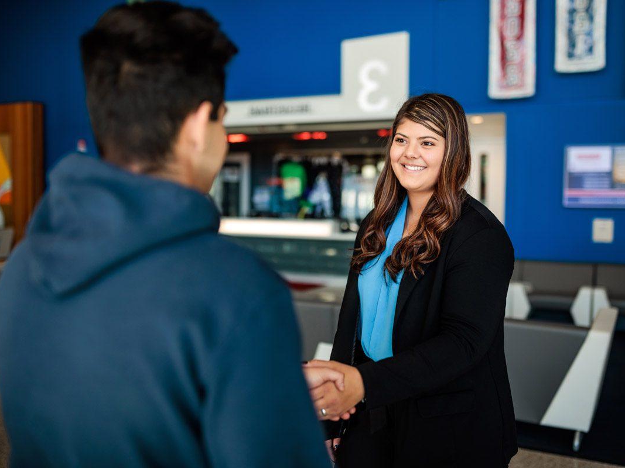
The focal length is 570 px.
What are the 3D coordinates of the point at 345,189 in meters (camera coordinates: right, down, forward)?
(0.53, -0.73, 9.19)

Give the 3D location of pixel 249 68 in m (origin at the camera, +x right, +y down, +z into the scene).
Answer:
(-0.87, -2.30, 7.87)

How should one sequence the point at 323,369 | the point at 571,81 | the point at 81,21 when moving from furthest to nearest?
the point at 81,21, the point at 571,81, the point at 323,369

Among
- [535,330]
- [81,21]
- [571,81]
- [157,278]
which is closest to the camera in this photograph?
[157,278]

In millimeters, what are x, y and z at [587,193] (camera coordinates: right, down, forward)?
(3016, -447, 6174)

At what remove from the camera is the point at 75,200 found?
673 mm

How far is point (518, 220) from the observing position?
21.3 feet

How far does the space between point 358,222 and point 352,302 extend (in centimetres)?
697

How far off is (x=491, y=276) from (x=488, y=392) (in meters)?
0.29

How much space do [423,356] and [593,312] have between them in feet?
18.5

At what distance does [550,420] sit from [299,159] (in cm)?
692

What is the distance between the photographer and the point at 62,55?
9.31 m

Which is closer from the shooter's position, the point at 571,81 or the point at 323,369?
the point at 323,369

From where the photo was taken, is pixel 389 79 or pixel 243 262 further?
pixel 389 79

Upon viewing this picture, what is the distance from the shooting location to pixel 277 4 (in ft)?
25.2

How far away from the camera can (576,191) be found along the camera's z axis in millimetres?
6219

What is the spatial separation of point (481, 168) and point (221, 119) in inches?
274

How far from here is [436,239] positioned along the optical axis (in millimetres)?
1416

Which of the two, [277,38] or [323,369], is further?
[277,38]

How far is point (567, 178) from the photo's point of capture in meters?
6.22

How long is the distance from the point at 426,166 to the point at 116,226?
1066mm

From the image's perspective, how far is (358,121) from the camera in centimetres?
689

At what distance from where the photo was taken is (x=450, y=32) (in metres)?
6.61
